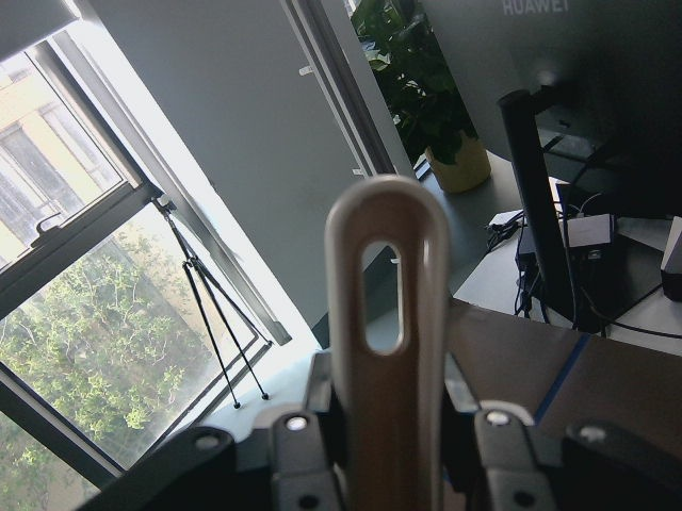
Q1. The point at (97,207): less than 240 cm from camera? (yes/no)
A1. Yes.

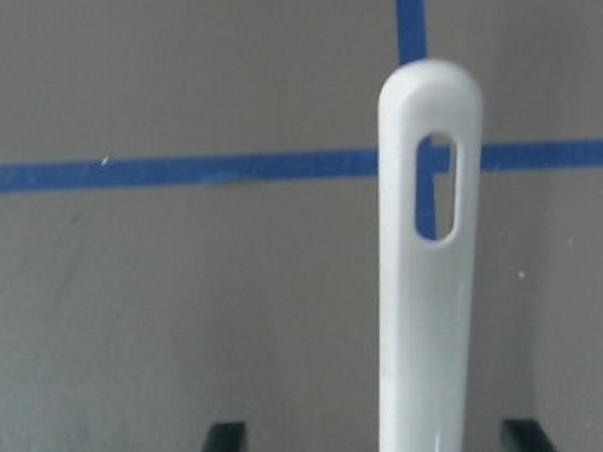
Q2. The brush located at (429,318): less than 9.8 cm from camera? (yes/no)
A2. No.

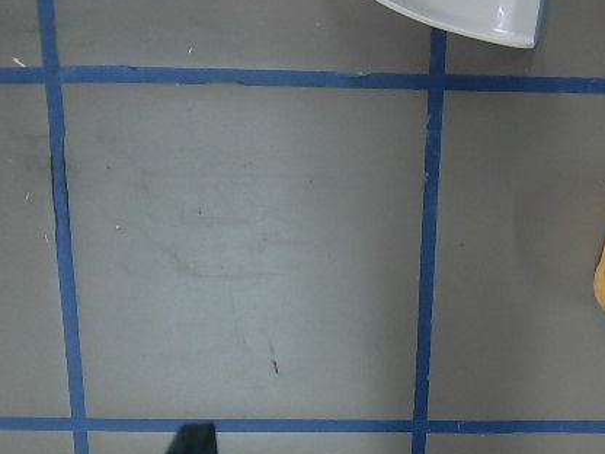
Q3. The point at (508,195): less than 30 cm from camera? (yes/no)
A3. No.

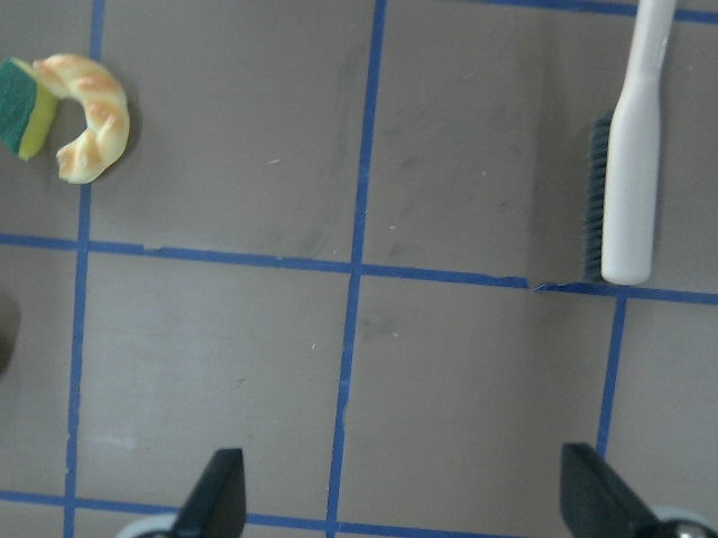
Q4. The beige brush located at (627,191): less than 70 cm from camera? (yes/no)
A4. Yes.

